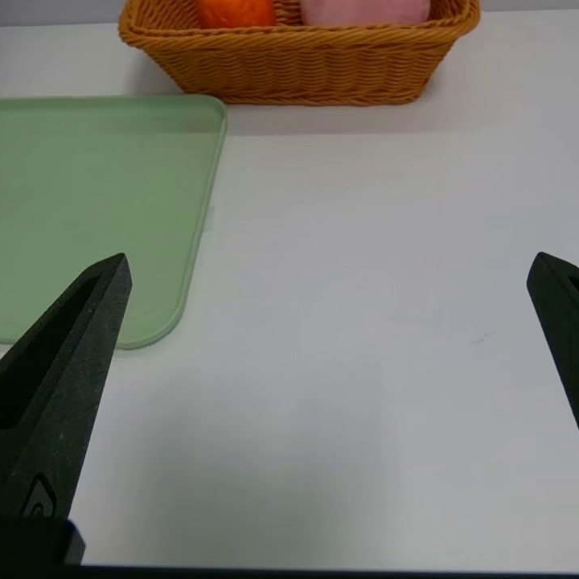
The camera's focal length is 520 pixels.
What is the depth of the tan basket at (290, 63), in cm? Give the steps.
Physical span ≈ 24.1 cm
Edges: (146, 52), (446, 52)
Span in the image = 446 - 146 = 300 px
Depth = focal length * physical span / span in the image = 520 * 24.1 / 300 = 41.8 cm
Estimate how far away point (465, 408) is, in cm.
30.7
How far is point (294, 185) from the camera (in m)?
0.424
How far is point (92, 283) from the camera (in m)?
0.105
